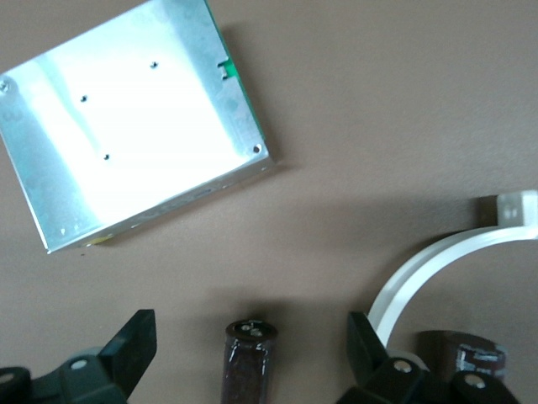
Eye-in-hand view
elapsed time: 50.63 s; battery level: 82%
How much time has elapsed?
50.63 s
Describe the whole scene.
A shiny metal box with small holes sits at the upper left of a plain brownish surface. Along the bottom are two black gripper fingers with a dark cylinder standing between them. On the right, a white curved piece arcs in from the edge, with another dark cylinder near its lower end.
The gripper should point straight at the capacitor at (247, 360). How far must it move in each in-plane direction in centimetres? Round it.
You'd go 0cm left and 2cm down.
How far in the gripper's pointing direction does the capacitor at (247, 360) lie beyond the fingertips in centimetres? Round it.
Roughly 1cm ahead of the tips.
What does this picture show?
It shows a silver metal box, dark cylindrical parts and a curved white piece on a brownish surface, with black gripper fingers at the bottom edge.
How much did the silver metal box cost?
The photo can't show that.
